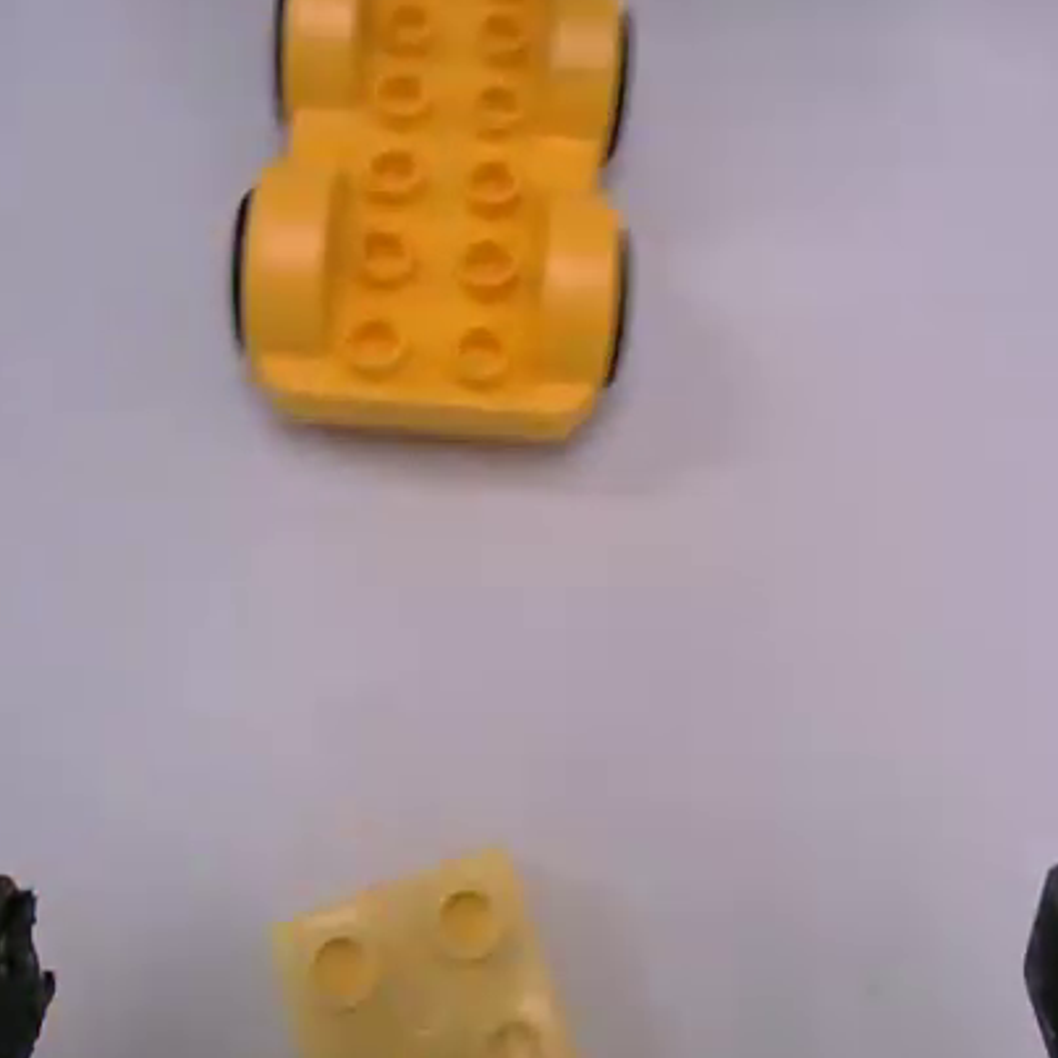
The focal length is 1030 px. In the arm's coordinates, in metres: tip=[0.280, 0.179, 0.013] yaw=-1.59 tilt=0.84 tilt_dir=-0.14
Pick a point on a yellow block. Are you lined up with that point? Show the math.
Yellow block: pixel (433, 1040)
Going straight down, the gripper lands at: (499, 941)
Offset right in the image ≈ -0.008 m
Offset up in the image ≈ -0.011 m
Image right, in the arm's axes = (cos(yaw), sin(yaw)) = (cos(-1.59), sin(-1.59)) = (-0.019, -1.000)
Image up, in the arm's axes = (-sin(yaw), cos(yaw)) = (1.000, -0.019)
Move = offset right × image right + offset up × image up = -0.008 × (-0.019, -1.000) + (-0.011) × (1.000, -0.019) = (-0.011, 0.008) m
Goal = tip + move = (0.280, 0.179) + (-0.011, 0.008) = (0.269, 0.187) m
Length of the move = √((-0.011)² + 0.008²) = 0.014 m
Lined up (within 0.02 m)? 0.014 < 0.02, so yes
